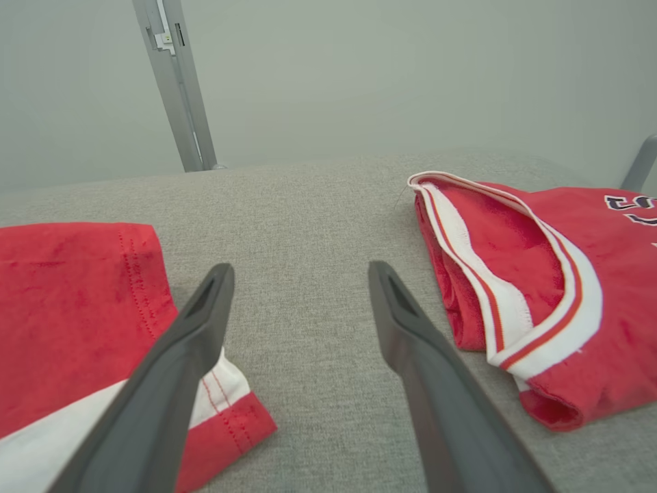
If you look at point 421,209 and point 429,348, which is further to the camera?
point 421,209

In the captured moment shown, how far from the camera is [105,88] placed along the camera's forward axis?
1.908ft

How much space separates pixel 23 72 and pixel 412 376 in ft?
2.695

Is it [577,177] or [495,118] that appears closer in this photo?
[577,177]

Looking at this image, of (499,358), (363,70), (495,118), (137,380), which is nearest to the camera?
(137,380)

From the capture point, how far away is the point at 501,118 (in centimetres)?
73.7

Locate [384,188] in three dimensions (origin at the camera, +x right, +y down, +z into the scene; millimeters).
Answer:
(53, -56, 337)

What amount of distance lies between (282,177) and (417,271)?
19.9 centimetres

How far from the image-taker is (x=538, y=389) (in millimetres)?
150

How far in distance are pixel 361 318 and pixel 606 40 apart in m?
0.808

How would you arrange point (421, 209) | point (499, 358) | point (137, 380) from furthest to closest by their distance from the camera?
1. point (421, 209)
2. point (499, 358)
3. point (137, 380)

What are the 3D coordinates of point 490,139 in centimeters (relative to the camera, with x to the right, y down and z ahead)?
(34.4, -22.9, 76.0)

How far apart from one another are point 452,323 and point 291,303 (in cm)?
9.4

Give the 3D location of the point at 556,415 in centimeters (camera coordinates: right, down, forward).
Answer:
(9.7, 7.3, 15.3)

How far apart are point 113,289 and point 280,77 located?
1.887 ft

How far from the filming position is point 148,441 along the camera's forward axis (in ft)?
0.178

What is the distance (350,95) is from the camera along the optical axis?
0.666m

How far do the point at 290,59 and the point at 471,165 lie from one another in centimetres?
40.8

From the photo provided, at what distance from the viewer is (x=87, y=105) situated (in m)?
0.593

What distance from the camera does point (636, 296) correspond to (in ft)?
0.621

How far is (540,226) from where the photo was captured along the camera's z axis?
22.8 cm

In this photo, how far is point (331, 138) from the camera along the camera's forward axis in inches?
28.16

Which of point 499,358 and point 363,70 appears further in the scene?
point 363,70
